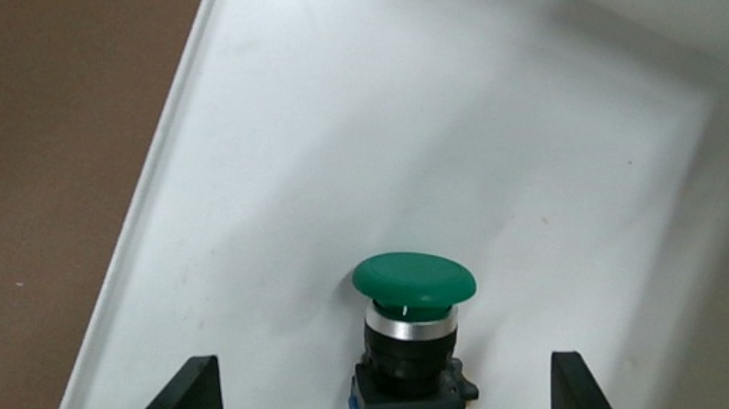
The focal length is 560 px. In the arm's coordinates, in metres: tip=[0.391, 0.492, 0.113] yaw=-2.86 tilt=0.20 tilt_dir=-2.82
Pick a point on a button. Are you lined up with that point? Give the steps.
Button: at (409, 367)
Going straight down, the gripper lands at: (382, 355)
Error right in the image ≈ 0.008 m
Error up in the image ≈ -0.004 m
Image right, in the arm's axes = (cos(yaw), sin(yaw)) = (cos(-2.86), sin(-2.86)) = (-0.961, -0.278)
Image up, in the arm's axes = (-sin(yaw), cos(yaw)) = (0.278, -0.961)
Move = error right × image right + error up × image up = 0.008 × (-0.961, -0.278) + (-0.004) × (0.278, -0.961) = (-0.009, 0.002) m
Target = tip + move = (0.391, 0.492) + (-0.009, 0.002) = (0.382, 0.494) m
Length of the move = √((-0.009)² + 0.002²) = 0.009 m
Lined up (within 0.02 m)? 0.009 < 0.02, so yes
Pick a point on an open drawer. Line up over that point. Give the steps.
Open drawer: at (318, 97)
Going straight down, the gripper lands at: (382, 355)
Error right in the image ≈ -0.016 m
Error up in the image ≈ 0.078 m
Image right, in the arm's axes = (cos(yaw), sin(yaw)) = (cos(-2.86), sin(-2.86)) = (-0.961, -0.278)
Image up, in the arm's axes = (-sin(yaw), cos(yaw)) = (0.278, -0.961)
Move = error right × image right + error up × image up = -0.016 × (-0.961, -0.278) + 0.078 × (0.278, -0.961) = (0.037, -0.071) m
Target = tip + move = (0.391, 0.492) + (0.037, -0.071) = (0.428, 0.421) m
Length of the move = √(0.037² + (-0.071)²) = 0.080 m
Lined up to begin with (within 0.02 m)? 0.080 ≥ 0.02, so no
